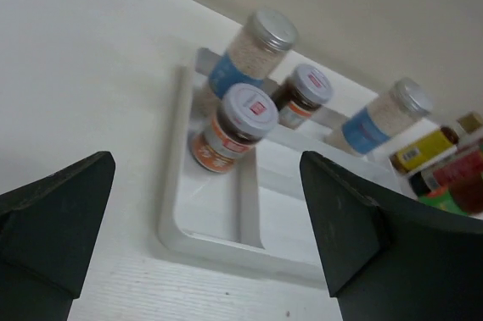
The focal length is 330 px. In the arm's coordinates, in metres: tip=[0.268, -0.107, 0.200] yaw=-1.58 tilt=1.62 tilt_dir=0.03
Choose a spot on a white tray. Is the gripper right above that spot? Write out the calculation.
White tray: pixel (244, 217)
Spot straight below the gripper: (101, 278)
Error right in the image ≈ 0.133 m
Error up in the image ≈ 0.082 m
Image right, in the arm's axes = (cos(yaw), sin(yaw)) = (cos(-1.58), sin(-1.58)) = (-0.009, -1.000)
Image up, in the arm's axes = (-sin(yaw), cos(yaw)) = (1.000, -0.009)
Move = error right × image right + error up × image up = 0.133 × (-0.009, -1.000) + 0.082 × (1.000, -0.009) = (0.081, -0.134) m
Goal = tip + move = (0.268, -0.107) + (0.081, -0.134) = (0.349, -0.241) m
Distance to move = √(0.081² + (-0.134)²) = 0.157 m
Lined up (within 0.02 m)? 0.157 ≥ 0.02, so no
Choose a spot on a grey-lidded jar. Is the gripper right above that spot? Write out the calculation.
Grey-lidded jar: pixel (401, 107)
Spot straight below the gripper: (101, 278)
Error right in the image ≈ 0.300 m
Error up in the image ≈ 0.219 m
Image right, in the arm's axes = (cos(yaw), sin(yaw)) = (cos(-1.58), sin(-1.58)) = (-0.009, -1.000)
Image up, in the arm's axes = (-sin(yaw), cos(yaw)) = (1.000, -0.009)
Move = error right × image right + error up × image up = 0.300 × (-0.009, -1.000) + 0.219 × (1.000, -0.009) = (0.216, -0.302) m
Goal = tip + move = (0.268, -0.107) + (0.216, -0.302) = (0.484, -0.409) m
Distance to move = √(0.216² + (-0.302)²) = 0.371 m
Lined up (within 0.02 m)? 0.371 ≥ 0.02, so no
